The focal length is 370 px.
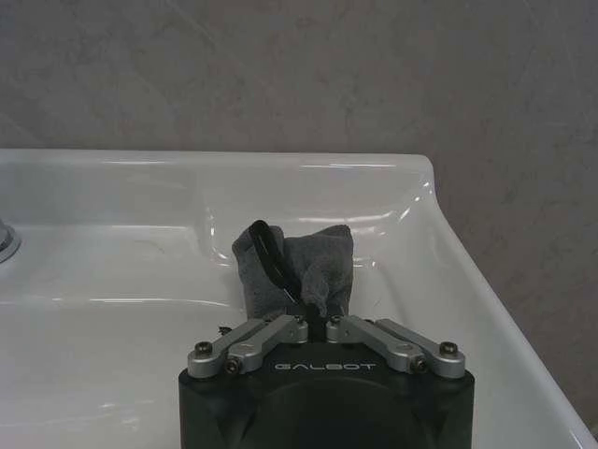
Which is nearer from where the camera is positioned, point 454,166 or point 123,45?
point 123,45

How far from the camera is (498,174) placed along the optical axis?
38.8 centimetres

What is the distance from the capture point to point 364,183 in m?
0.34

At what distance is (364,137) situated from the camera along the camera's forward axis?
13.85 inches

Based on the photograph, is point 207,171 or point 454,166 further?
point 454,166

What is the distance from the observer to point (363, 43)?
0.989 ft

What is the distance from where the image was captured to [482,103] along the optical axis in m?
0.34

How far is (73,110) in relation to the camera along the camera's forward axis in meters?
0.32

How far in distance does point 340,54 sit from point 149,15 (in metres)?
0.15

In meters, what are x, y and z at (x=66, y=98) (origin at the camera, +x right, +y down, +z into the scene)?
(-0.194, -0.110, 0.310)

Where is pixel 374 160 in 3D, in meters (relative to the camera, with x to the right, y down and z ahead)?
(0.077, -0.064, 0.351)

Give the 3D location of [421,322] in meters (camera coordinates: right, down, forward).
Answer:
(0.094, 0.070, 0.268)

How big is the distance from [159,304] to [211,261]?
0.189ft

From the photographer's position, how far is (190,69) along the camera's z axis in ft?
1.00

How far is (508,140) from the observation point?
0.36 meters

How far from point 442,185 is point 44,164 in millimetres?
387

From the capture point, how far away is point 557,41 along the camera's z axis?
1.022 ft

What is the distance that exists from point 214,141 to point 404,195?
18.5 cm

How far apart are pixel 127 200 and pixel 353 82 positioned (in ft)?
0.76

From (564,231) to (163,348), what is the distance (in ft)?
1.54

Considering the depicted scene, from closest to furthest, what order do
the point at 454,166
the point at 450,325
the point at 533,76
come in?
the point at 450,325 < the point at 533,76 < the point at 454,166

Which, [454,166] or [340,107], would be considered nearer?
[340,107]

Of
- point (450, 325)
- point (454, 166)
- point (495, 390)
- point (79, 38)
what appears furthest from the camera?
point (454, 166)
